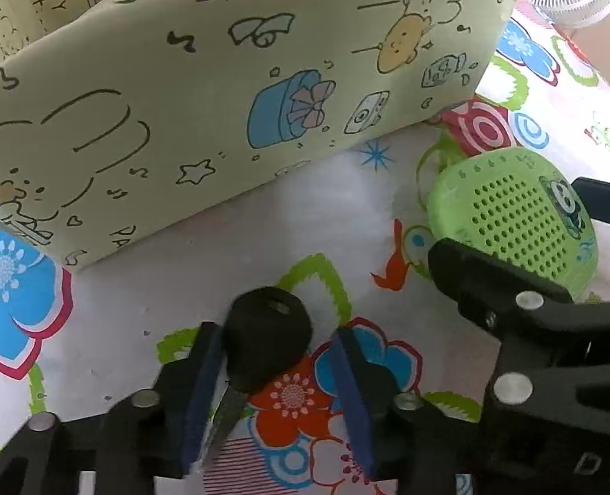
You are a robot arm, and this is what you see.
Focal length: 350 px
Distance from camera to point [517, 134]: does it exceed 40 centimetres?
No.
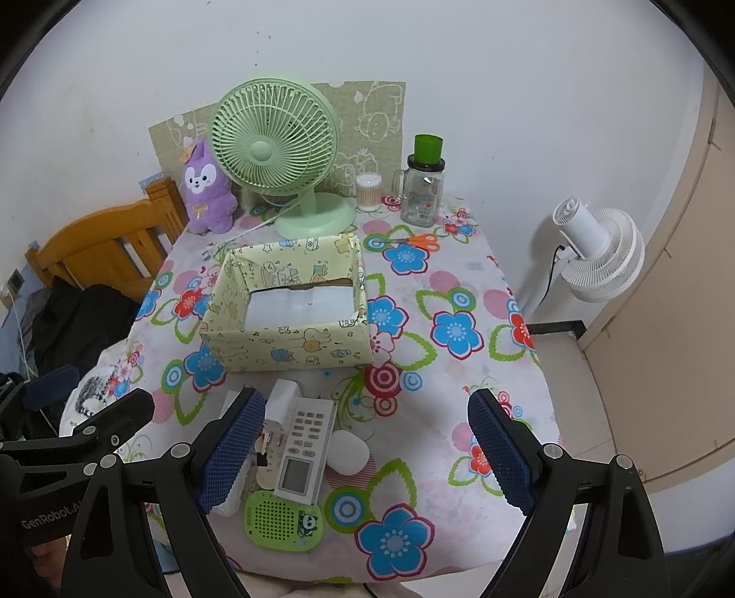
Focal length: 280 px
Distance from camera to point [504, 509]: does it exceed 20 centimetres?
Yes.
